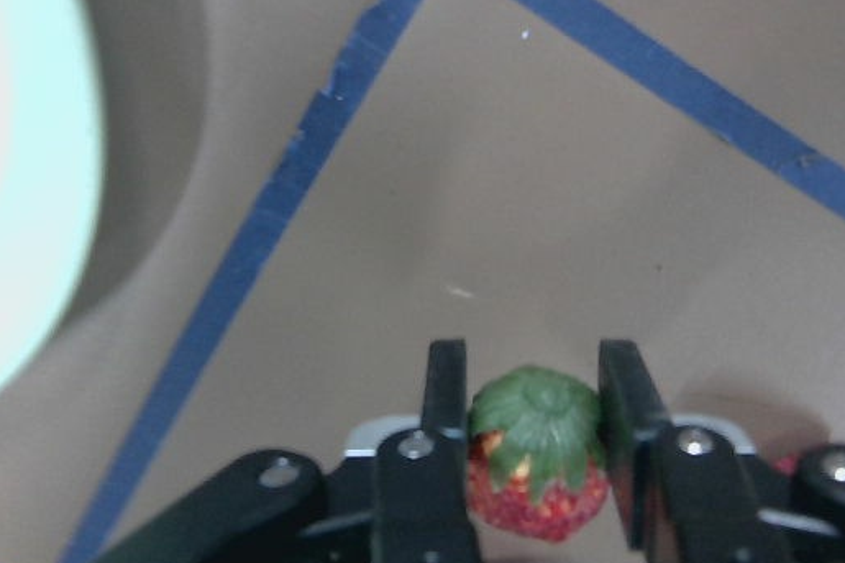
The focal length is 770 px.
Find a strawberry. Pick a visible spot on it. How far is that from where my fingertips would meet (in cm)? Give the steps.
Where the fingertips would meet: at (534, 391), depth ≈ 15.9 cm
Strawberry: at (537, 485), depth ≈ 13.3 cm
Ahead = object depth - fingertip depth = 13.3 - 15.9 = -2.6 cm
Right of the fingertips ≈ -0.1 cm
Down from the fingertips ≈ 1.0 cm
Straight-line distance = sqrt(ahead^2 + right^2 + down^2) = sqrt((-2.6)^2 + (-0.1)^2 + 1.0^2) = 2.8 cm
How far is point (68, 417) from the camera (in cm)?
21.3
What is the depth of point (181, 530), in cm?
9.4
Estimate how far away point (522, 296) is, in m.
0.197
